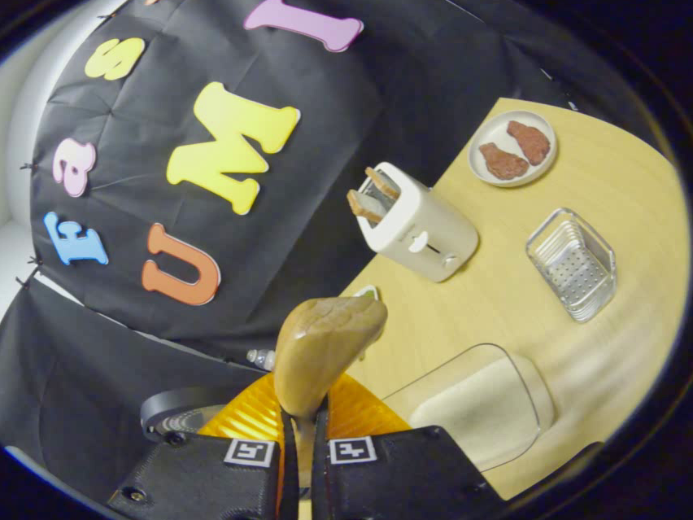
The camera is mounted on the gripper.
Between the surface at (367, 379) and the surface at (277, 214), the one that lies farther from the camera is the surface at (277, 214).
The z-distance from the camera to the surface at (281, 262) is 0.794 m.
The surface at (457, 414) appears at a camera distance of 0.296 m.
As far as I can tell, the surface at (389, 113) is 0.581 m from the camera.
The distance from the camera to the surface at (408, 228) is 0.373 m.
The distance from the camera to the surface at (429, 203) comes out to 0.362 m.
Between the surface at (389, 113) and the surface at (367, 379), the distance is 0.726 m.
The real-world distance between the surface at (408, 228) and the surface at (457, 414) is approximately 0.324 m.
